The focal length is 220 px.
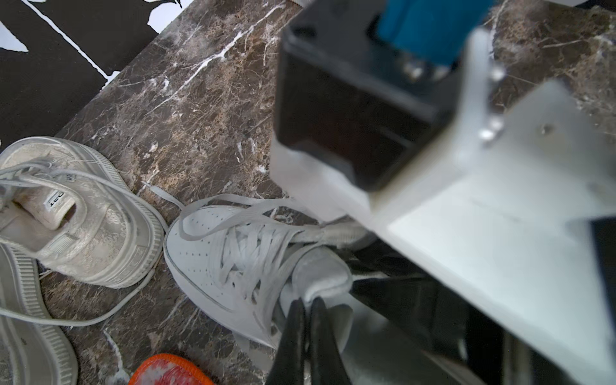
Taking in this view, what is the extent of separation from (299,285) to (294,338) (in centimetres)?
3.4

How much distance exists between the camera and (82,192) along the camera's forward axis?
0.218 meters

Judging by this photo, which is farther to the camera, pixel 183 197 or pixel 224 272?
pixel 183 197

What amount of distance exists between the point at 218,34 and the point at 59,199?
0.310 metres

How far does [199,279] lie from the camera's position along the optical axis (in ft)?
0.588

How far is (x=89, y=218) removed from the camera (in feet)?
0.639

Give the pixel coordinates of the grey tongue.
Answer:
(320,273)

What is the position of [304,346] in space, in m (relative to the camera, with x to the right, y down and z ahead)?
(0.001, 0.050, 0.073)

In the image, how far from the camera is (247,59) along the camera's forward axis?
0.334 m

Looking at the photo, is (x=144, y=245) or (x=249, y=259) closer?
(x=249, y=259)

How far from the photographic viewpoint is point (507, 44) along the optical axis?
275 mm

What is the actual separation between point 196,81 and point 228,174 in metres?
0.167

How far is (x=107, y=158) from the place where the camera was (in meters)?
0.309

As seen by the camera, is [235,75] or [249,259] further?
[235,75]

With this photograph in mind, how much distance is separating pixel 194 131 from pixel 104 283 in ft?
0.622

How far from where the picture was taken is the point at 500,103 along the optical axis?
0.819 ft

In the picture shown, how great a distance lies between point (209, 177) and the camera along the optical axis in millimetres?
274

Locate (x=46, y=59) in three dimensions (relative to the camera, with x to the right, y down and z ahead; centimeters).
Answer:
(-36.7, -17.1, 30.9)
